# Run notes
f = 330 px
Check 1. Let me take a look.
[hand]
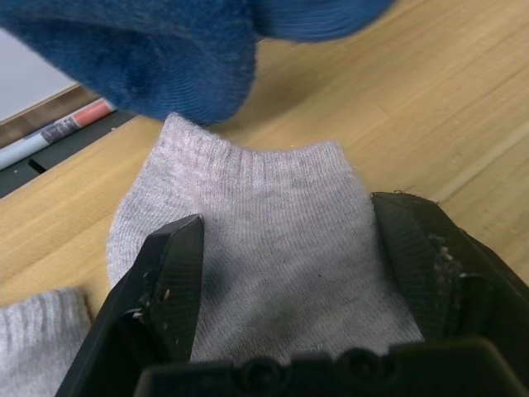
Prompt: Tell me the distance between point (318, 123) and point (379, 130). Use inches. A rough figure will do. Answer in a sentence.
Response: Point (379, 130) lies at a distance from point (318, 123) of about 1 inch.

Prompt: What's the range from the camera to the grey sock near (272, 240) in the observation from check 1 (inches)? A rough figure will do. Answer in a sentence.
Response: The estimated depth of the grey sock near (272, 240) in the observation from check 1 from the camera is 4 inches.

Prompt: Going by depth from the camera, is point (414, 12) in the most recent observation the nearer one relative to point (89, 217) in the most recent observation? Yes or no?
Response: no

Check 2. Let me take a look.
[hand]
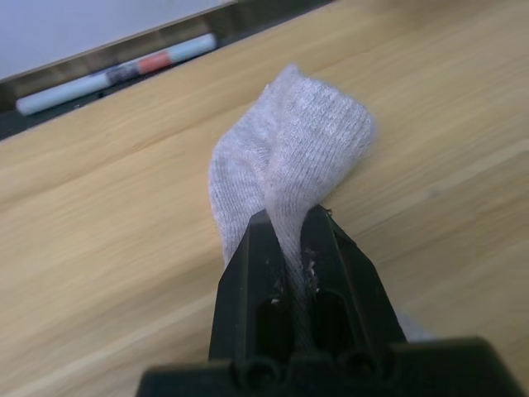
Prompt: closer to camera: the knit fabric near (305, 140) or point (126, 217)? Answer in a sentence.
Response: For the knit fabric near (305, 140) versus point (126, 217), closer to the camera is the knit fabric near (305, 140).

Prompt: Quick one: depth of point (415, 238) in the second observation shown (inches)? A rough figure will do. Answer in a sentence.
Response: Relative to the camera, point (415, 238) in the second observation shown sits at a depth of 4 inches.

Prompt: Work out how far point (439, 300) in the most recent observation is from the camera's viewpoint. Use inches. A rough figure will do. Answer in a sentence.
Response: Seen from the camera, point (439, 300) in the most recent observation lies at a depth of 4 inches.

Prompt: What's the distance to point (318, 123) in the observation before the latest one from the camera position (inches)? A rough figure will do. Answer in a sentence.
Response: The z-distance from the camera to point (318, 123) in the observation before the latest one is 5 inches.

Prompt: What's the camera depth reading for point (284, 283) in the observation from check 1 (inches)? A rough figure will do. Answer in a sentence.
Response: Point (284, 283) in the observation from check 1 sits 4 inches from the camera.

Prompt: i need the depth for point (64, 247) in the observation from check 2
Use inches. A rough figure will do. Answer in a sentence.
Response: The distance from the camera to point (64, 247) in the observation from check 2 is 4 inches.

